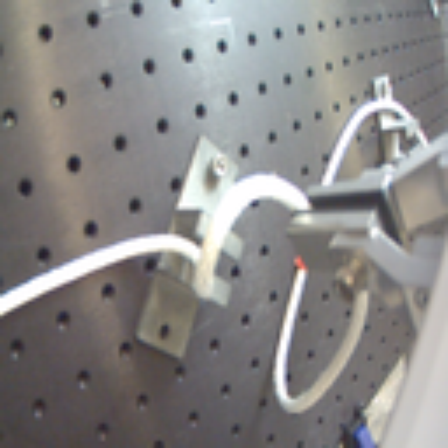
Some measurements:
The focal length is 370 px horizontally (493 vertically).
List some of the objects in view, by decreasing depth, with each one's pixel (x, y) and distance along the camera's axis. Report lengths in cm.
- metal bracket: [393, 127], 30.4 cm
- metal bracket: [166, 323], 18.8 cm

